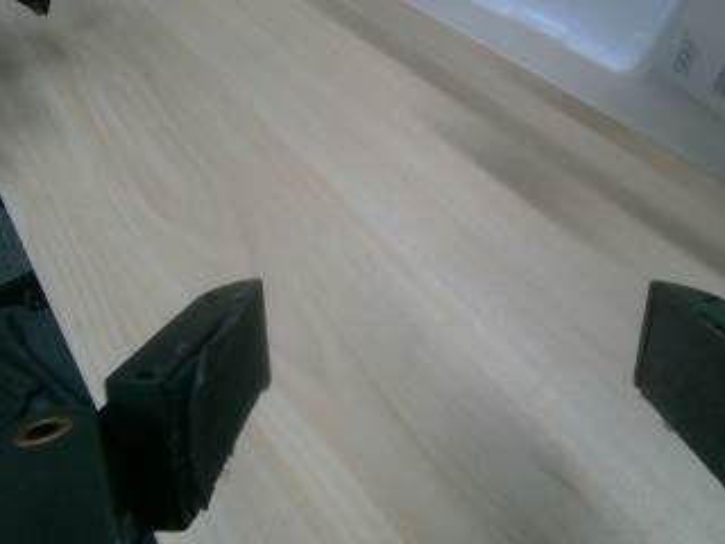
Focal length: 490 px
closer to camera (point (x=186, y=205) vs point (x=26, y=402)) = point (x=186, y=205)
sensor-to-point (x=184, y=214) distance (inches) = 8.1
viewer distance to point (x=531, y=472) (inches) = 5.2
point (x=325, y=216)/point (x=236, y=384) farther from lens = point (x=325, y=216)
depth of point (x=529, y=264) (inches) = 6.5
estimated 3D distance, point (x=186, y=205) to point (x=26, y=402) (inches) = 6.6
